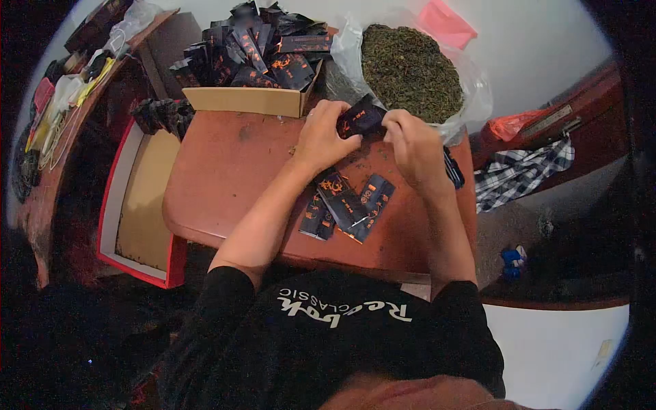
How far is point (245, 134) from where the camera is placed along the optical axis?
39.8cm

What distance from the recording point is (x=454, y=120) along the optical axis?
1.300 feet

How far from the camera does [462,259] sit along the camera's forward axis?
0.985 ft

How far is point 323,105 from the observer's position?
1.086 feet

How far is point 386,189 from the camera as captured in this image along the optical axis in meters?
0.405

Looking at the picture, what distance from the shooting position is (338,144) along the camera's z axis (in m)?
0.328

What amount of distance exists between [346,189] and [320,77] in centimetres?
27.5

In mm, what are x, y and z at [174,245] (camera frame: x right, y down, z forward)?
(-366, 100, 392)

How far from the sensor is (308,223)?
36.8 cm

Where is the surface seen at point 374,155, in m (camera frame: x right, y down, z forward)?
(0.098, -0.103, 0.435)

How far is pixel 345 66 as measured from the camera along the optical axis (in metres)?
0.339

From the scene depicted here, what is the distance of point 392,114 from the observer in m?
0.252

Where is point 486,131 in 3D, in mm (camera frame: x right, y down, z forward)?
(642, -293, 643)
